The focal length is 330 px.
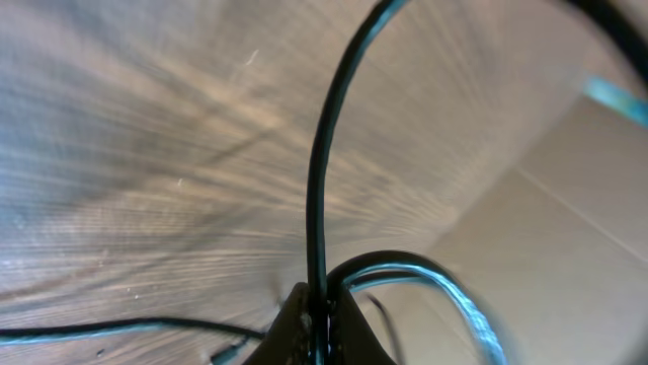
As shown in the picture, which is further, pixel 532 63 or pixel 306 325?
pixel 532 63

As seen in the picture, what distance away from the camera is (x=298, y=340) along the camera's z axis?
0.207 feet

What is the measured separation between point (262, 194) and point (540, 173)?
77.9 centimetres

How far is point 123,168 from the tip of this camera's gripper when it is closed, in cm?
7.6

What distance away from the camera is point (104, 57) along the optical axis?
8.2 centimetres

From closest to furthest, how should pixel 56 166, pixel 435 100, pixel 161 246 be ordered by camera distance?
pixel 56 166
pixel 161 246
pixel 435 100

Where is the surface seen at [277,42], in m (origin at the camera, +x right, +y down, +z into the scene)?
(-0.016, -0.048, 0.111)

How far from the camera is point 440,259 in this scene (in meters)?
0.823

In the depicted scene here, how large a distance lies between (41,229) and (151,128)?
47mm

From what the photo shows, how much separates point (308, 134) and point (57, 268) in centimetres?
11.1

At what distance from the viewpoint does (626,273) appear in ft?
2.145

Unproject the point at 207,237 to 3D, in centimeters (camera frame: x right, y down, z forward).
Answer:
(-5.9, 2.7, 16.3)

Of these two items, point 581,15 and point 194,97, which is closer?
point 194,97

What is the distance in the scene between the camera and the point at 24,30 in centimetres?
6.9

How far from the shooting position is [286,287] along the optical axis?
0.289 metres

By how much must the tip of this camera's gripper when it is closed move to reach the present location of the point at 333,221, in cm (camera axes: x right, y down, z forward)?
(0.7, -0.4, 15.7)

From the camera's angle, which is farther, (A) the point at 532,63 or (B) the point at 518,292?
(B) the point at 518,292

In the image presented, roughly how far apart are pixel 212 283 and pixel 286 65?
5.55 inches

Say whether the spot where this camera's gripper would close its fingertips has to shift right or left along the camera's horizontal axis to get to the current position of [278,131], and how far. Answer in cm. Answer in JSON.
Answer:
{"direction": "left", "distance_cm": 1.9}

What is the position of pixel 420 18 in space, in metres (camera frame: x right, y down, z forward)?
(0.044, -0.076, 0.151)

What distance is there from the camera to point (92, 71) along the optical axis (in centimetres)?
8.2

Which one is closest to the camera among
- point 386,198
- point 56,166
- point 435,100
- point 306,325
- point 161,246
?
point 306,325

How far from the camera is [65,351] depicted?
153mm

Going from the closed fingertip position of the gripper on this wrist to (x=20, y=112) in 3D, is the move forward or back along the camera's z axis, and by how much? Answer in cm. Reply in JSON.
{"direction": "back", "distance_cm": 1.7}

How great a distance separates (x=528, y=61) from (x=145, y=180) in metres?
0.315

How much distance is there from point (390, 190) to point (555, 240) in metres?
0.632

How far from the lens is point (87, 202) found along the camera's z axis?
10.6cm
